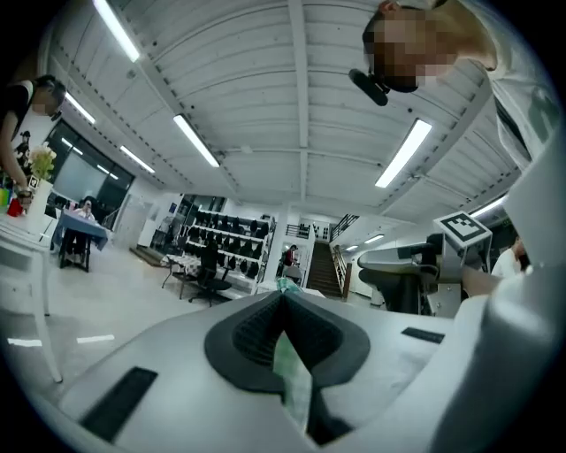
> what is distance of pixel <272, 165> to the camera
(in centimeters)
257.9 cm.
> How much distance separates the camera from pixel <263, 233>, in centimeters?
270.8 cm.
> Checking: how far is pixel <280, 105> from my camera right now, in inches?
54.4 in.
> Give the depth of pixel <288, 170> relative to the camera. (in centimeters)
264.8 cm.
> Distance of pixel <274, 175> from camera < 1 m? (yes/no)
No.
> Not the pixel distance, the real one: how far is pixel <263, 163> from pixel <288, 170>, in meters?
0.546 m.
